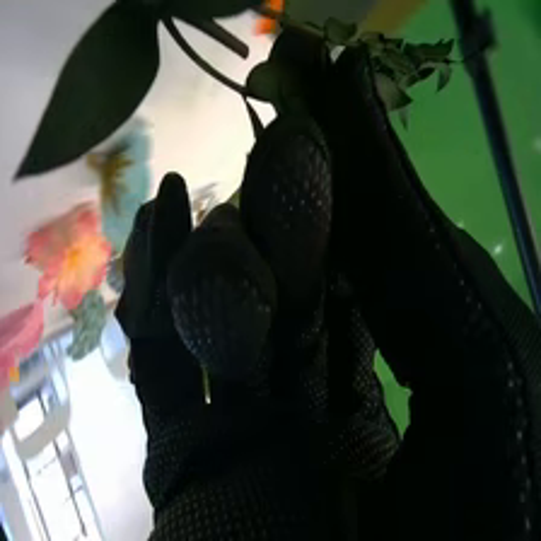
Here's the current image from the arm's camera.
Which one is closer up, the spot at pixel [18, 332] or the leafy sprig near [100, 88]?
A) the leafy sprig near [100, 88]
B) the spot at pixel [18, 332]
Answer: A) the leafy sprig near [100, 88]
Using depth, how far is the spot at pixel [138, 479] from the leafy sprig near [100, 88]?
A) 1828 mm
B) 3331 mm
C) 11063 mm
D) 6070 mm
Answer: B) 3331 mm
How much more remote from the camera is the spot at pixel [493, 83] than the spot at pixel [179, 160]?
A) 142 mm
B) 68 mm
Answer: A) 142 mm
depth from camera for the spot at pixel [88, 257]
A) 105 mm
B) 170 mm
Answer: B) 170 mm
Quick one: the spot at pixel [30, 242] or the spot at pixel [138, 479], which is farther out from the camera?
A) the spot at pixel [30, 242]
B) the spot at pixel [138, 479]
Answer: B) the spot at pixel [138, 479]
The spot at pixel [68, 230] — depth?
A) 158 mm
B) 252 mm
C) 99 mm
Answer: A) 158 mm
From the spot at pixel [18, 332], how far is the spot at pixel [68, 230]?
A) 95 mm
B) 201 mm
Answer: A) 95 mm
